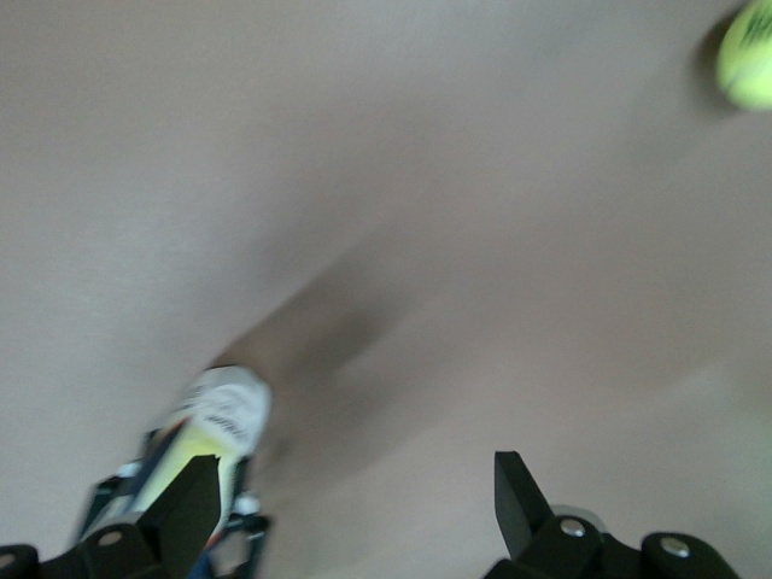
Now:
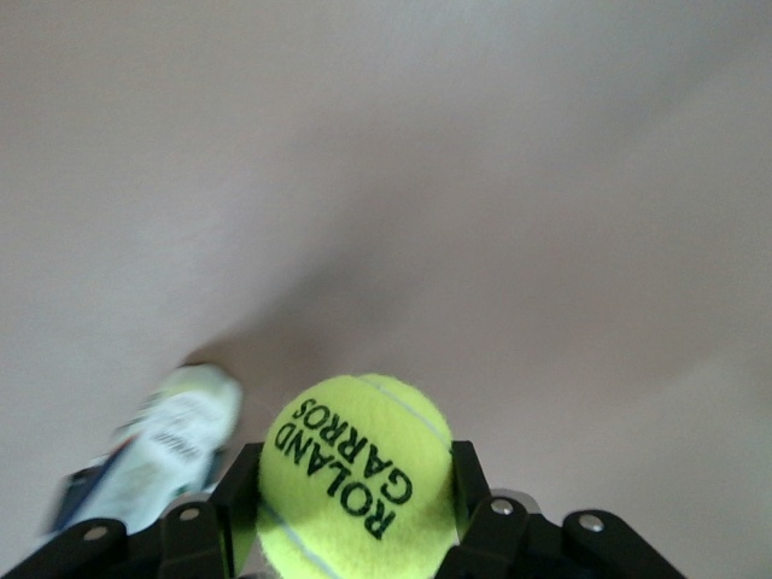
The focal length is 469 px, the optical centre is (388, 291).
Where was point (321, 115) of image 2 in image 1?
[364, 140]
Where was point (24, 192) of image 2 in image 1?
[63, 204]
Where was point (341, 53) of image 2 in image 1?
[388, 84]
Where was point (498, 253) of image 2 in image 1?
[521, 272]
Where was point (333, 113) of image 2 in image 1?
[376, 140]
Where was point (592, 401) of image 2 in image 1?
[597, 406]
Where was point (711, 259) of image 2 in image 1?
[710, 281]
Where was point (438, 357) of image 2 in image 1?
[458, 366]
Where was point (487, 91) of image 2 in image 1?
[522, 124]
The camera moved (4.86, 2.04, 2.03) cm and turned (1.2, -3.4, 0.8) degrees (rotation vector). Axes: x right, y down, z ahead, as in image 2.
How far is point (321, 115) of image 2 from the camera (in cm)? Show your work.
Match in image 1: (364, 140)
Lens distortion: small
Without the rotation = (364, 140) rotated by (-1.2, 3.4, -0.8) degrees = (390, 151)
Disparity in x = 390 − 321 = 69 px
Pixels from centre = 390 − 388 = 2 px
Depth = (focal length × move right − pixels from centre × move ahead) ÷ disparity = (469 × 4.86 − 2 × 2.03) ÷ 69 = (2279.34 − 4.06) ÷ 69 = 2275.28 ÷ 69 = 33.0 cm
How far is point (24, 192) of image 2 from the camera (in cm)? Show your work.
Match in image 1: (63, 204)
Lens distortion: small
Without the rotation = (63, 204) rotated by (-1.2, 3.4, -0.8) degrees = (103, 221)
Disparity in x = 103 − 24 = 79 px
Pixels from centre = 103 − 388 = -285 px
Depth = (focal length × move right − pixels from centre × move ahead) ÷ disparity = (469 × 4.86 − (-285) × 2.03) ÷ 79 = (2279.34 − (-578.55)) ÷ 79 = 2857.89 ÷ 79 = 36.2 cm
